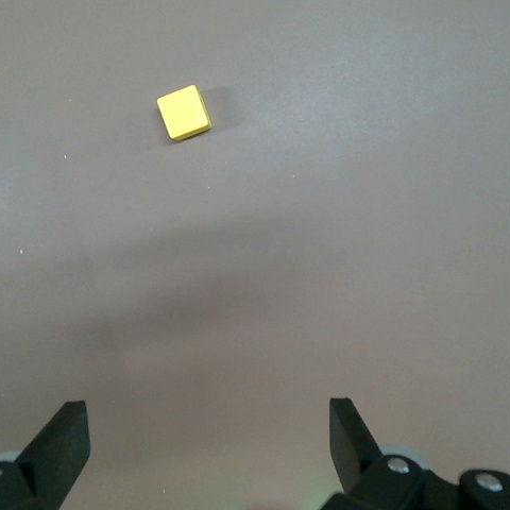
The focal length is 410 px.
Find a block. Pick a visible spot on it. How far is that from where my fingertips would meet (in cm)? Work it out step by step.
Where the fingertips would meet: at (209, 406), depth ~ 16.4 cm
Block: at (183, 106), depth ~ 49.3 cm
Forward = object depth - fingertip depth = 49.3 - 16.4 = 32.9 cm
Right of the fingertips ~ -5.3 cm
Down from the fingertips ~ -24.0 cm
Total distance = sqrt(forward**2 + right**2 + down**2) = sqrt(32.9**2 + (-5.3)**2 + (-24.0)**2) = 41.1 cm
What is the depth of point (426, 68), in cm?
50.9
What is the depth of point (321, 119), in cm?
52.9
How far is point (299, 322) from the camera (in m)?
0.591
